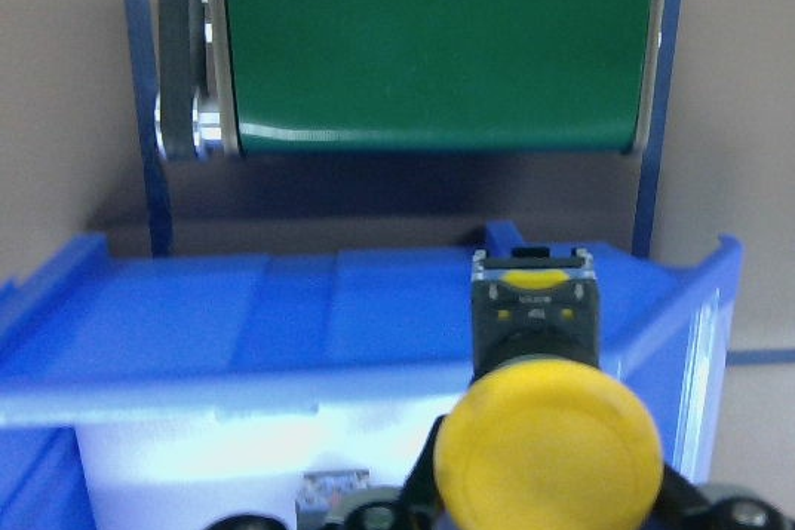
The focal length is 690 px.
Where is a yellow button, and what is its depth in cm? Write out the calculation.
Pixel: (549, 456)
Edges: (435, 460), (662, 460)
Size in the image = 662 - 435 = 227 px
Real size: about 4.2 cm
Depth = focal length * real size / size in the image = 690 * 4.2 / 227 = 12.8 cm
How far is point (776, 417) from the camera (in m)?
0.411
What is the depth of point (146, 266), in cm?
31.4
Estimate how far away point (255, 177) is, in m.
0.323
